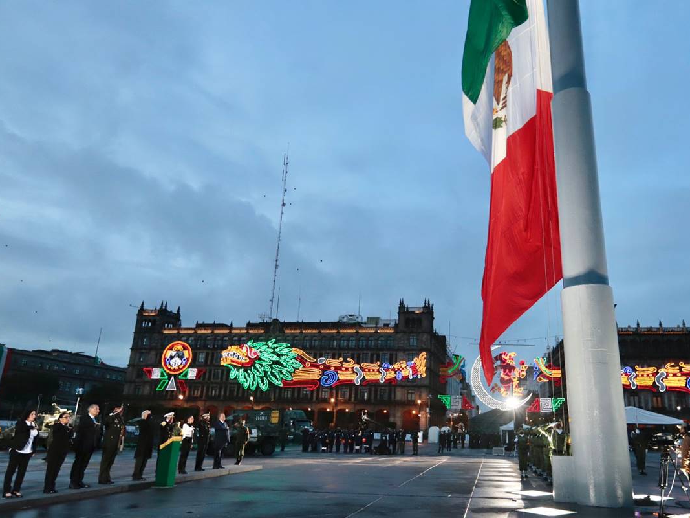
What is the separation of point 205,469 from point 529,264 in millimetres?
12746

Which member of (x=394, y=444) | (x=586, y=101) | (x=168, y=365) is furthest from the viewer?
(x=168, y=365)

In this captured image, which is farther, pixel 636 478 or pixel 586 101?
pixel 636 478

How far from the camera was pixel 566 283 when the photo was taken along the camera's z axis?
808 cm

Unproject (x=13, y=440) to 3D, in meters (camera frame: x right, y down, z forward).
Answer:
(-6.31, 3.46, 9.81)

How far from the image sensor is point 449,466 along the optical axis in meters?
21.5

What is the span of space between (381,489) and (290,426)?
3013 centimetres

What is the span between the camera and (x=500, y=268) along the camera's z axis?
29.2ft

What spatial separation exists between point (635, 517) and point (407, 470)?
1231 centimetres

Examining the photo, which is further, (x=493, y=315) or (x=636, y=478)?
(x=636, y=478)

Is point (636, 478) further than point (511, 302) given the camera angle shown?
Yes

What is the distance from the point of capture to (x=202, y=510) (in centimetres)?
856

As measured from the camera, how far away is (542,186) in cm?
911

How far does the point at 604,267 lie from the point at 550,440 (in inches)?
316

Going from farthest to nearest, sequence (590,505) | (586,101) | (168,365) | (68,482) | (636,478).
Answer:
(168,365) > (636,478) > (68,482) > (586,101) > (590,505)

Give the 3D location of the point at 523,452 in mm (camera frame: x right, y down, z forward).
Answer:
(6316, 6849, 17879)

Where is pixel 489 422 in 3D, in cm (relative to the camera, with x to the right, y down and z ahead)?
(1441, 1623, 5029)

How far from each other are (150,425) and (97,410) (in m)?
1.76

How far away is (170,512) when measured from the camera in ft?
27.4

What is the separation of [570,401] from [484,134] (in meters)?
5.33

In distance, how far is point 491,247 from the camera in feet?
30.4

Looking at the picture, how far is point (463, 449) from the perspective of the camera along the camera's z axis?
163 feet

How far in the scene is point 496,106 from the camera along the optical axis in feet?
32.0
